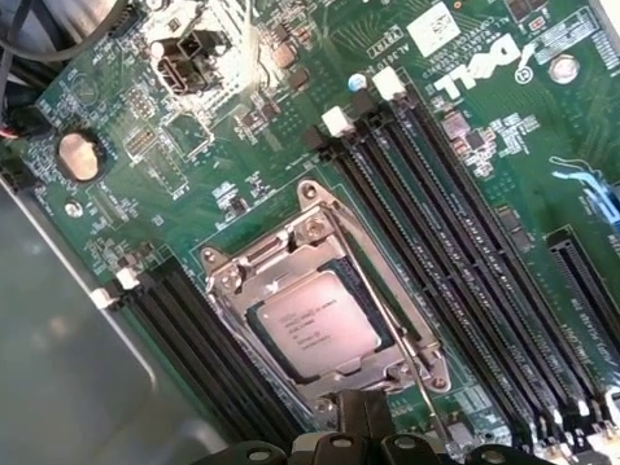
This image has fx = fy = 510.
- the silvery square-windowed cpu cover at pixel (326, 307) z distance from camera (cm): 20
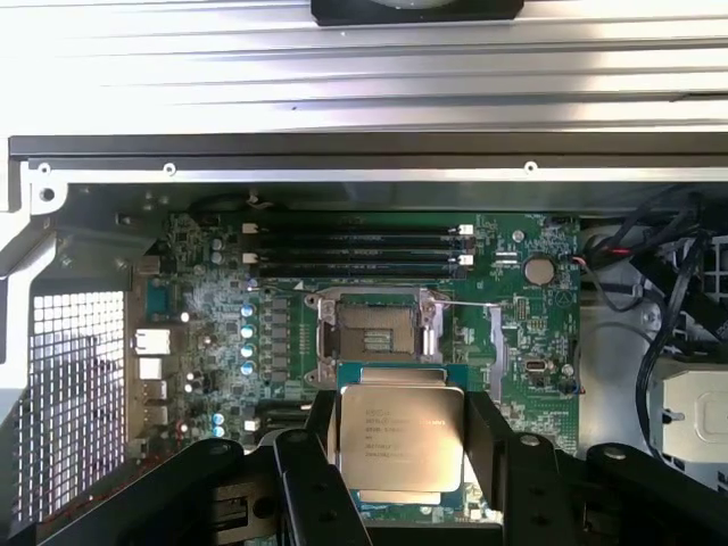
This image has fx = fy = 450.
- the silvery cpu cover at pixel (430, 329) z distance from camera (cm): 31
